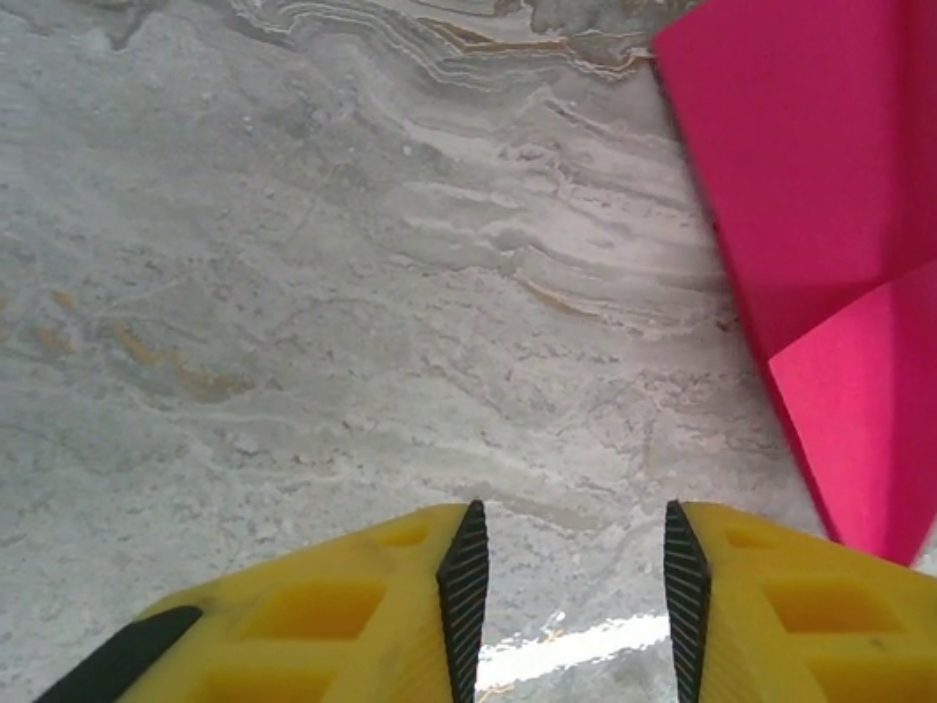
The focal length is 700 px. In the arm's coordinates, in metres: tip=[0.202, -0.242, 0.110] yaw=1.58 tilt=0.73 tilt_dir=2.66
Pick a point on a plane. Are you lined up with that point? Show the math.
Plane: pixel (858, 173)
Where the gripper would land, going straight down: (430, 474)
Offset right in the picture ≈ 0.112 m
Offset up in the picture ≈ 0.084 m
Picture right, in the arm's axes = (cos(yaw), sin(yaw)) = (cos(1.58), sin(1.58)) = (-0.009, 1.000)
Picture up, in the arm's axes = (-sin(yaw), cos(yaw)) = (-1.000, -0.009)
Move = offset right · picture right + offset up · picture up = 0.112 · (-0.009, 1.000) + 0.084 · (-1.000, -0.009) = (-0.085, 0.111) m
Goal = tip + move = (0.202, -0.242) + (-0.085, 0.111) = (0.117, -0.131) m
Distance to move = √((-0.085)² + 0.111²) = 0.140 m
Lined up (within 0.02 m)? 0.140 ≥ 0.02, so no
